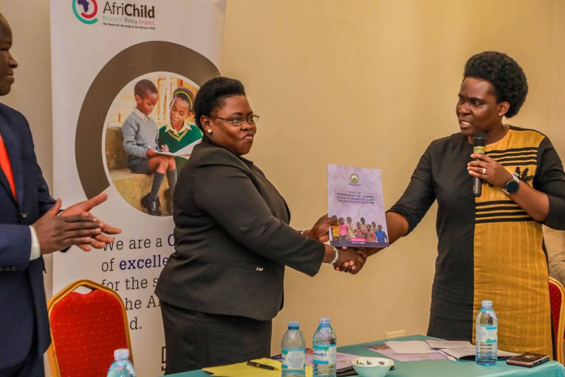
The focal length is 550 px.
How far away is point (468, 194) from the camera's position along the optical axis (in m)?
2.58

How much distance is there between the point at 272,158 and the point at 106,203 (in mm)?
1293

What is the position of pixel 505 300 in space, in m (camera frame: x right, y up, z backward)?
(1.00, -0.50, -2.48)

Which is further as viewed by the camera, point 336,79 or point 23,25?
point 336,79

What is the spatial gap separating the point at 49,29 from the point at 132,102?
2.05 feet

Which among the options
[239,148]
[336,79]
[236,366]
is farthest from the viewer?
[336,79]

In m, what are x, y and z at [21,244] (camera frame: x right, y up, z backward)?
(-0.83, -0.18, -1.76)

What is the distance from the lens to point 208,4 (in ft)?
10.7

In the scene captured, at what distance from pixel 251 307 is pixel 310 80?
217 centimetres

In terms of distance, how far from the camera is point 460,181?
8.63 ft

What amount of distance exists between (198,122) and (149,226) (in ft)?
2.38

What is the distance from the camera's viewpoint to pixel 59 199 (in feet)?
6.69

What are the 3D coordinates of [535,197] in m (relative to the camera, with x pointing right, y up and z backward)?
(1.11, -0.04, -2.43)

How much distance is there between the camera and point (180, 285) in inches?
94.1

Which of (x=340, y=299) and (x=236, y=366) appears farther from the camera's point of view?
(x=340, y=299)

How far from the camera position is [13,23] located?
9.89 ft

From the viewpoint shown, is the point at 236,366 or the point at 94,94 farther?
the point at 94,94

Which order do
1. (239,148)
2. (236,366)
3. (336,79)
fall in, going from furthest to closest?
1. (336,79)
2. (239,148)
3. (236,366)

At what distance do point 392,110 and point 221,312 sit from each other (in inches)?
106

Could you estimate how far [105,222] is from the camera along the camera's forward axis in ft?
9.94

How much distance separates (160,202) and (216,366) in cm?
132

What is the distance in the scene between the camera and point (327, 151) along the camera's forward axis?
4141mm

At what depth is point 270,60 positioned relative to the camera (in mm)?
3883
